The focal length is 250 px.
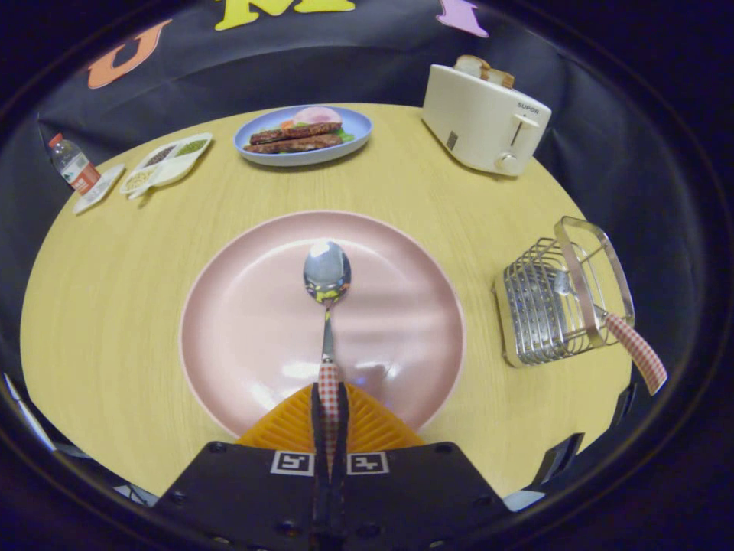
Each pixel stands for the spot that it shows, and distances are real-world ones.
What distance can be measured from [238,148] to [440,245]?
0.880 ft

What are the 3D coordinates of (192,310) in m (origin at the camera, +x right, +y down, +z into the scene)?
(-0.118, 0.027, 0.136)

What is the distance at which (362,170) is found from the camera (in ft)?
0.891

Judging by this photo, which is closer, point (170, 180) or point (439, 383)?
point (439, 383)

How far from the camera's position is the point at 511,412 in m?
0.145

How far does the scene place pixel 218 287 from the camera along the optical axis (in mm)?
156

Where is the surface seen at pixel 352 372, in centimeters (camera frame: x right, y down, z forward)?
(-0.9, 7.3, 15.1)

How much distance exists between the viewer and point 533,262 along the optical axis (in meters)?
0.160

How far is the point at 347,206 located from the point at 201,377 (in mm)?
213

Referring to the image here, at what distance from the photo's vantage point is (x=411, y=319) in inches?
6.79

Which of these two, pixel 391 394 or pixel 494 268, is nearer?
pixel 391 394

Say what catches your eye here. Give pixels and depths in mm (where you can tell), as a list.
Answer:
- round wooden tabletop [110,306]
- small bottle [73,167]
- pink plate [256,322]: 158 mm

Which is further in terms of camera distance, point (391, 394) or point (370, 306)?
point (370, 306)

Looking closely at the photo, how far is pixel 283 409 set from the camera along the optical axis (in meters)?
0.098

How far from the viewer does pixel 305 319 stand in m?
0.165

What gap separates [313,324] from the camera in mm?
164

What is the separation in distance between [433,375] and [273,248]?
0.160 metres

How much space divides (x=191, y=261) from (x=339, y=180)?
0.183 metres
